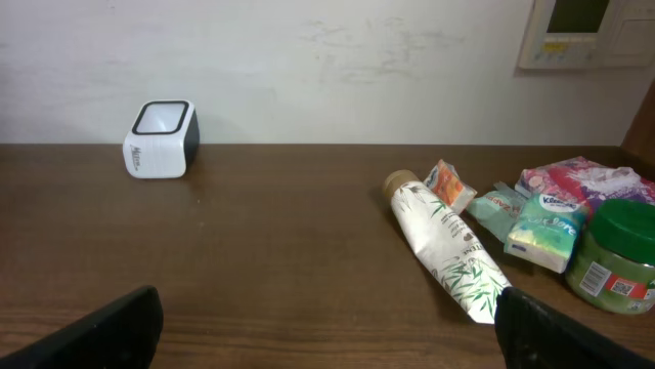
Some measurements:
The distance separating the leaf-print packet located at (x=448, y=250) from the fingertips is 26.3 cm.
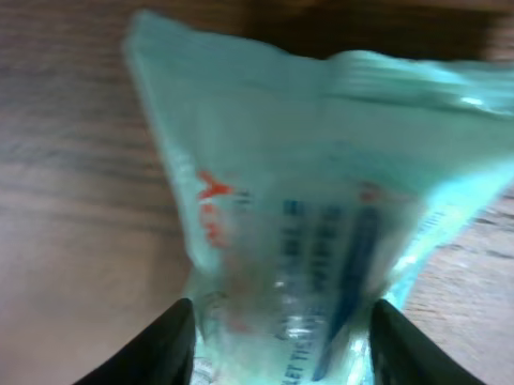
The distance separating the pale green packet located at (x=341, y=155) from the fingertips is 4.8 cm.
